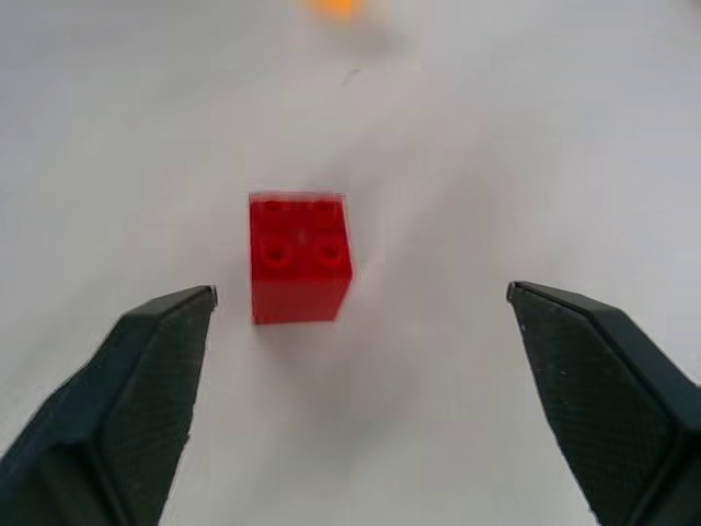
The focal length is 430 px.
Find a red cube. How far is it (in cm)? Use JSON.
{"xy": [298, 258], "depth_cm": 13.7}
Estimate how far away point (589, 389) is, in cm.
7.2
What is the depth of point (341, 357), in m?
0.165
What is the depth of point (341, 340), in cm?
16.8
